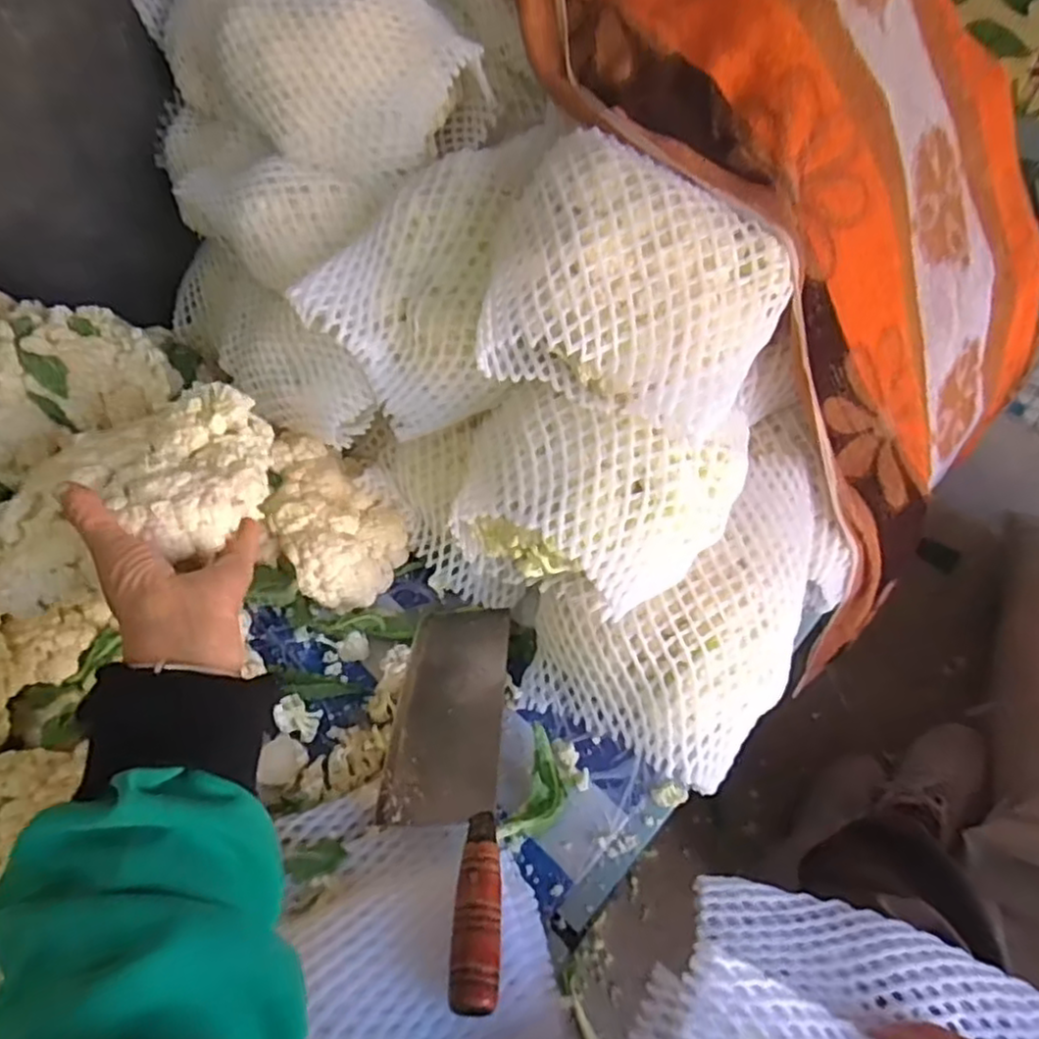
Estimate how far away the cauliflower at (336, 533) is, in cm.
60.7
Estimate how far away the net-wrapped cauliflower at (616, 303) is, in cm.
45.9
